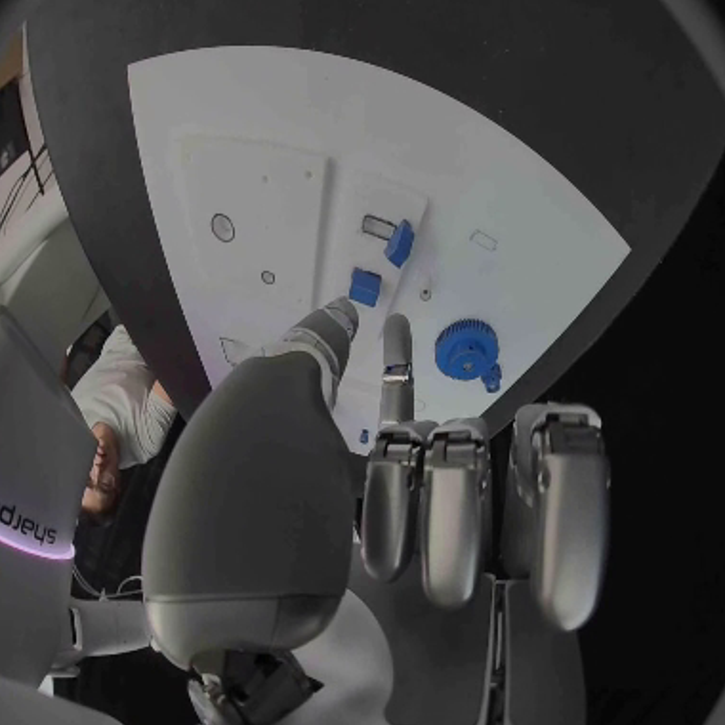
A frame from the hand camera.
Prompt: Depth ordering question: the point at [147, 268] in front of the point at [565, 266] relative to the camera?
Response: no

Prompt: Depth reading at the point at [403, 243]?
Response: approx. 154 mm

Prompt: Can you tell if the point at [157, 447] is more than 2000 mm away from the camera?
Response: no

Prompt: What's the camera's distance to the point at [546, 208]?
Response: approx. 143 mm

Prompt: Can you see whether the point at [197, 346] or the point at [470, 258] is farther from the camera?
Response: the point at [197, 346]

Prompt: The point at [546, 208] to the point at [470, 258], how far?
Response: approx. 65 mm

